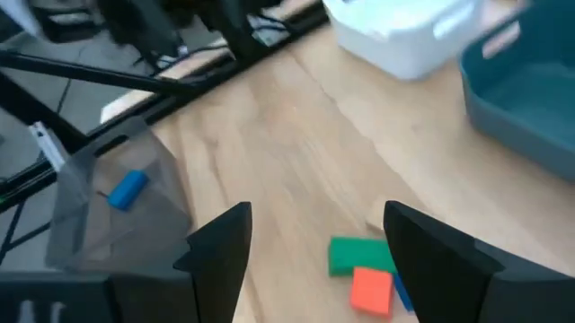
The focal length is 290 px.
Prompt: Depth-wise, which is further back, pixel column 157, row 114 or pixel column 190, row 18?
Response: Pixel column 157, row 114.

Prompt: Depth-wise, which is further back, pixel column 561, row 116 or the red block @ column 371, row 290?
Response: Pixel column 561, row 116.

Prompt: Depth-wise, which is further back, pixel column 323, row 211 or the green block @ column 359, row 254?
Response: Pixel column 323, row 211.

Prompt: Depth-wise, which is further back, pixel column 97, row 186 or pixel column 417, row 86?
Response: Pixel column 97, row 186.

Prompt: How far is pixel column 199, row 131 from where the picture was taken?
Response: 48.4 centimeters.

